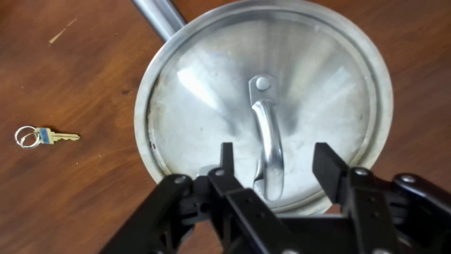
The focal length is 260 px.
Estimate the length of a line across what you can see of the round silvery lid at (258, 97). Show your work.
Actual size ≈ 17.2 cm
Opposite edges: (146, 70), (388, 130)
Apparent size = √((388 - 146)² + (130 - 70)²) = 249 px
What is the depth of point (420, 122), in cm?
29.8
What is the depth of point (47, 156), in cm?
31.3
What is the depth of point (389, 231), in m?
0.08
